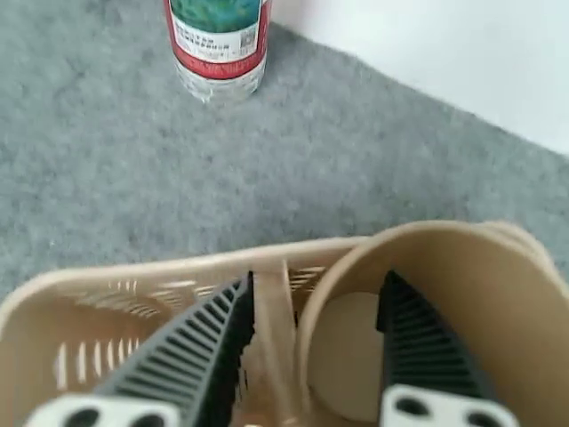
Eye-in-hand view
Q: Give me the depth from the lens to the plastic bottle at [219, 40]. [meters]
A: 0.216 m.
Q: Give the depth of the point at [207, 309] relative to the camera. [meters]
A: 0.107 m.
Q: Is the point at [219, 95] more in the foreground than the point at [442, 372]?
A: No.
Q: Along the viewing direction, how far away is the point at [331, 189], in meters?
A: 0.266 m.
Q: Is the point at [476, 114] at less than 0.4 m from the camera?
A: Yes.
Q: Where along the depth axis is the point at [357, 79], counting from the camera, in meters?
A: 0.288 m.
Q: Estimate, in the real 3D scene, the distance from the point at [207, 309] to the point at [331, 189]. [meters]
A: 0.173 m.
